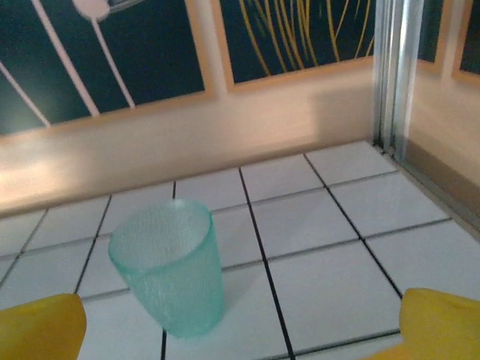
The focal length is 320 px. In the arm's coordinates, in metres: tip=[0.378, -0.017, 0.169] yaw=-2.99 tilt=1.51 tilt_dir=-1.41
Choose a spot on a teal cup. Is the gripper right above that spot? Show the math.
Teal cup: pixel (163, 251)
Where the gripper would land: below the picture
Offset right in the picture ≈ -0.081 m
Offset up in the picture ≈ 0.152 m
Picture right, in the arm's axes = (cos(yaw), sin(yaw)) = (cos(-2.99), sin(-2.99)) = (-0.989, -0.151)
Picture up, in the arm's axes = (-sin(yaw), cos(yaw)) = (0.151, -0.989)
Move = offset right * picture right + offset up * picture up = -0.081 * (-0.989, -0.151) + 0.152 * (0.151, -0.989) = (0.103, -0.138) m
Goal = tip + move = (0.378, -0.017) + (0.103, -0.138) = (0.481, -0.155) m
Distance to move = sqrt(0.103^2 + (-0.138)^2) = 0.172 m
Lined up (within 0.02 m)? 0.172 >= 0.02, so no
